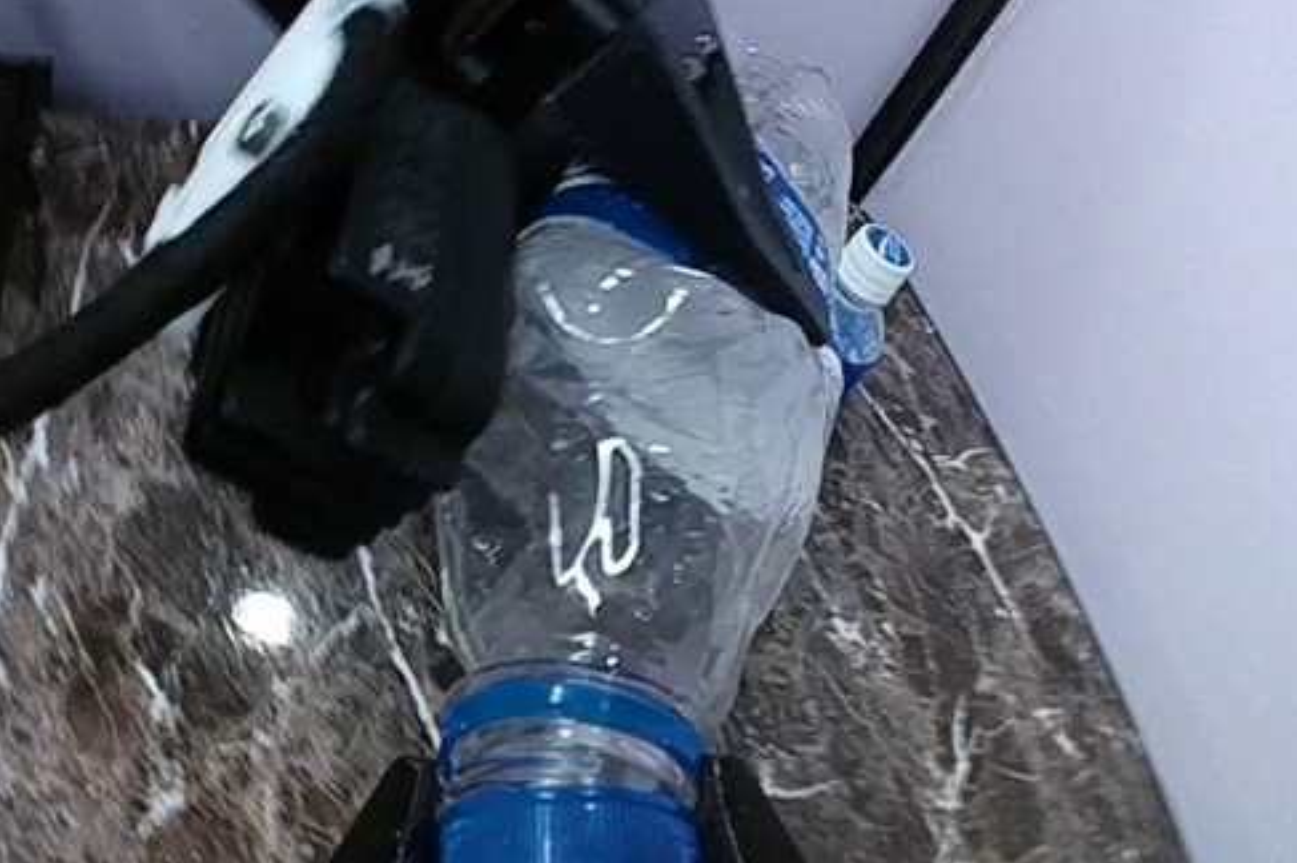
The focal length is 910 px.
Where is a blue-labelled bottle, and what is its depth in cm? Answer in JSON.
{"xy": [627, 518], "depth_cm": 10.7}
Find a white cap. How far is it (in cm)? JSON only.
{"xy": [874, 267], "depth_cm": 37.7}
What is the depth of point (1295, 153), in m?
0.48
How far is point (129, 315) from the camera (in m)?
0.07
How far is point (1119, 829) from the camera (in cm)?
46.9
